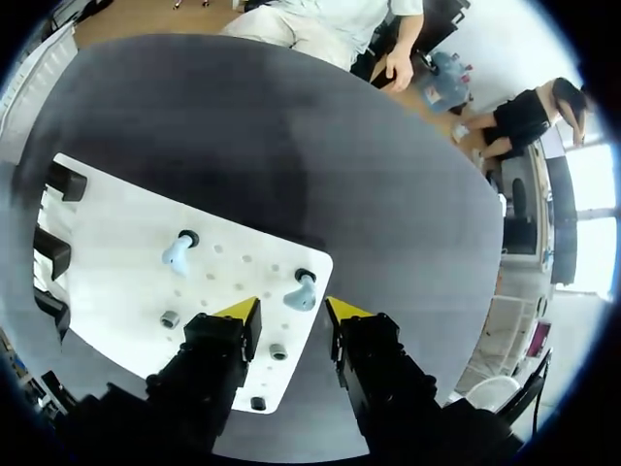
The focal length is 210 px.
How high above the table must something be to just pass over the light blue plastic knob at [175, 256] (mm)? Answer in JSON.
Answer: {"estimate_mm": 42}
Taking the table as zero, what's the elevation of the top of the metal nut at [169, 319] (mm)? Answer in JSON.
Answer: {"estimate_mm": 18}
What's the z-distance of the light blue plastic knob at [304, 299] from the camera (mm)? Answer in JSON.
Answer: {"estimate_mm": 108}
